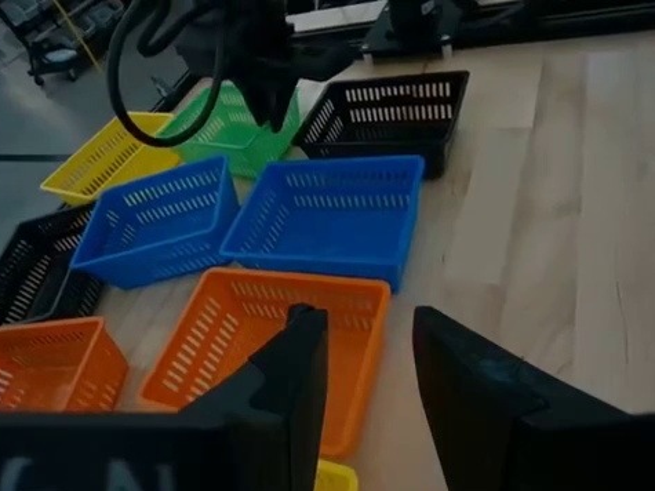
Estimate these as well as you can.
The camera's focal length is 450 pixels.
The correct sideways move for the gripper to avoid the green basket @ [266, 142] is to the right.
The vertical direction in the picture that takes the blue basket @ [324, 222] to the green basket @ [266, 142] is up.
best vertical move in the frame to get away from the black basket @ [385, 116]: down
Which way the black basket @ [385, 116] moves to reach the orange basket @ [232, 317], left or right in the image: left.
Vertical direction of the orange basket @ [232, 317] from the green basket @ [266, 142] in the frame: down
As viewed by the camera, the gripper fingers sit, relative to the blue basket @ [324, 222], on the right.
